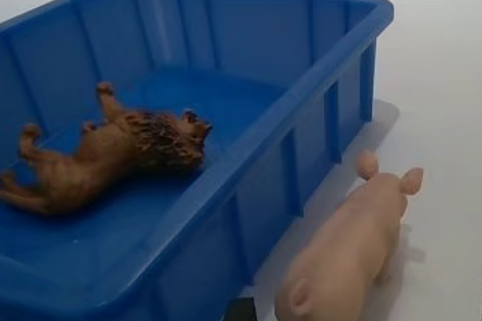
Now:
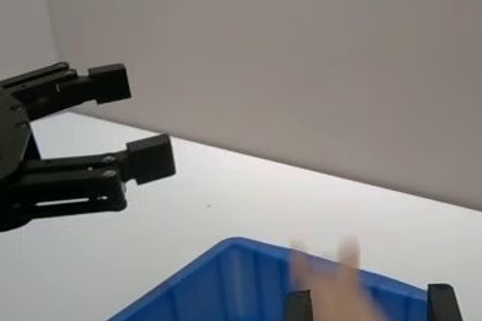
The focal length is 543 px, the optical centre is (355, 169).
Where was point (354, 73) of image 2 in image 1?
out of view
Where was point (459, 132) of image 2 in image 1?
out of view
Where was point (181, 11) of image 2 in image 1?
out of view
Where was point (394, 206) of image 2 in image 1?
out of view
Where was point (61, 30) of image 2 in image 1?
out of view
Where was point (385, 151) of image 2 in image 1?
out of view
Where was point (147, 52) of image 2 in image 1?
out of view
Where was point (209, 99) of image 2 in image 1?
out of view
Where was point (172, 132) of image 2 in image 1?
out of view
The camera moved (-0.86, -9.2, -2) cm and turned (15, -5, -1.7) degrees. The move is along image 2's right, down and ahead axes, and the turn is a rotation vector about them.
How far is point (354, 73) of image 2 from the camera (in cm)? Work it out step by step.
Match in image 1: out of view, so can't triangulate
Depth by eye ~ 61.8 cm
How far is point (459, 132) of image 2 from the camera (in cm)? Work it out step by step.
Match in image 1: out of view, so can't triangulate
Depth by eye ~ 58.1 cm
